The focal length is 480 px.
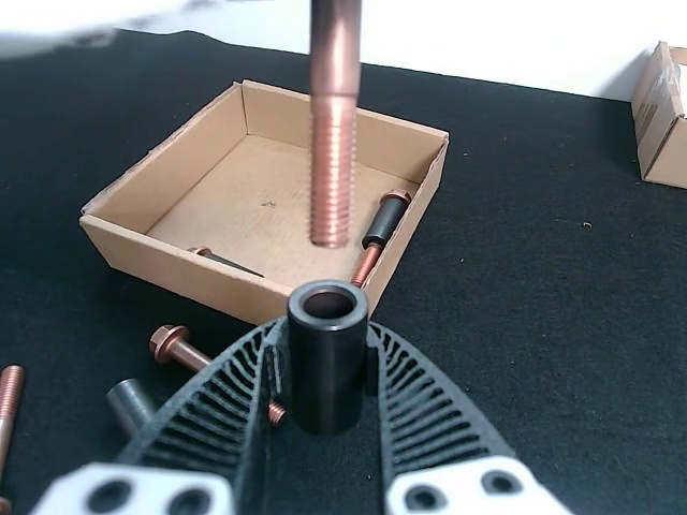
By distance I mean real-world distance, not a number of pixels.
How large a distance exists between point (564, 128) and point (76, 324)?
1.218 ft

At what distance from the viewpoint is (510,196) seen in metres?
0.336

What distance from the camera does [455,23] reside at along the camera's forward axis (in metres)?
0.411

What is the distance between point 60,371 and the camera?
0.794 ft

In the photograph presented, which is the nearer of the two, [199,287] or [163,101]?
[199,287]

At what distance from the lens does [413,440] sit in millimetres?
90

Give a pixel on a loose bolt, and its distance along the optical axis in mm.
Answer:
(177, 346), 237 mm

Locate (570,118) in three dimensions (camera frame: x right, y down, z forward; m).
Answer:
(0.178, -0.115, 0.400)

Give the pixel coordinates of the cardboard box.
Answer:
(161, 241)

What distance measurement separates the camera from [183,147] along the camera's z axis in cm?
31.0

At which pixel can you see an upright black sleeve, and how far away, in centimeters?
[327, 365], 11.7 centimeters

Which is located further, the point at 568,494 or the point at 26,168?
the point at 26,168

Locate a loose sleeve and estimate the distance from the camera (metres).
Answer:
(134,406), 0.210 metres

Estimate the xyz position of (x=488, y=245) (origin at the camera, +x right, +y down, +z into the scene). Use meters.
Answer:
(0.085, -0.008, 0.305)

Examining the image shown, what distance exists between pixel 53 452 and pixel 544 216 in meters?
0.304

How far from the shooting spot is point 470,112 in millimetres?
405

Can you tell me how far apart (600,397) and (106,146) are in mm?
368

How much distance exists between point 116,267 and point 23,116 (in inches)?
8.30

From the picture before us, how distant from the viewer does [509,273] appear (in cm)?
28.9

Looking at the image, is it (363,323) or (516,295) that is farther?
(516,295)

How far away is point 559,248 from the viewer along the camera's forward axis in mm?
303
